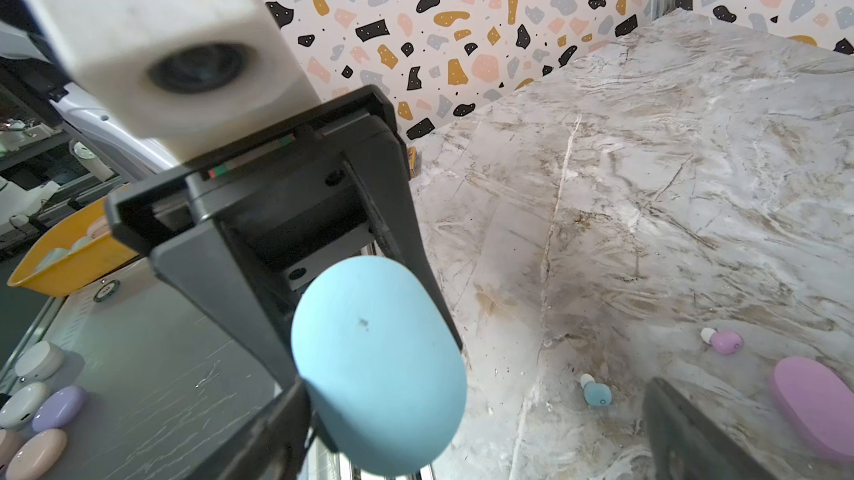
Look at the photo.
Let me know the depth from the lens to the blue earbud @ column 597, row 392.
About 11.3 inches

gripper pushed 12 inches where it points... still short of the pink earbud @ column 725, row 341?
No

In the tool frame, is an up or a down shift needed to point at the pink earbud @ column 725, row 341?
Down

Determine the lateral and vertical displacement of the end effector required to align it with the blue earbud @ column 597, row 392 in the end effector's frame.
Right by 4.0 inches, down by 6.9 inches

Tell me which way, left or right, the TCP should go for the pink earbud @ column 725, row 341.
Right

